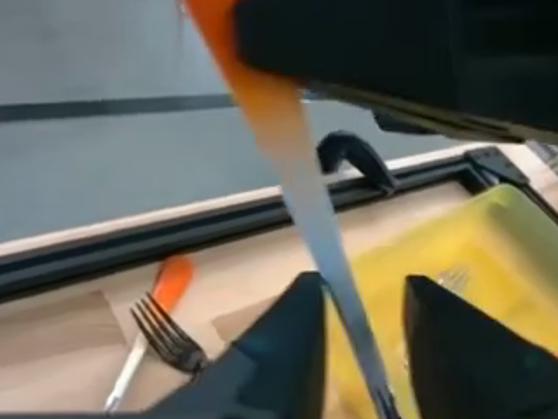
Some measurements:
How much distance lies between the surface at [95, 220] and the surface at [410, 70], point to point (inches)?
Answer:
The distance is about 57.4 inches.
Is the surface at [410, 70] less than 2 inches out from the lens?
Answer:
No.
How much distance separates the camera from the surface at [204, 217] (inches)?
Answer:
Maybe 16.2 inches.
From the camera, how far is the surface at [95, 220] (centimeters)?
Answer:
146.8 centimeters, roughly.
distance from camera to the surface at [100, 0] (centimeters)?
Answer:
Its depth is about 220.8 centimeters.
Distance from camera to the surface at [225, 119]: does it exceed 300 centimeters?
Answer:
No.
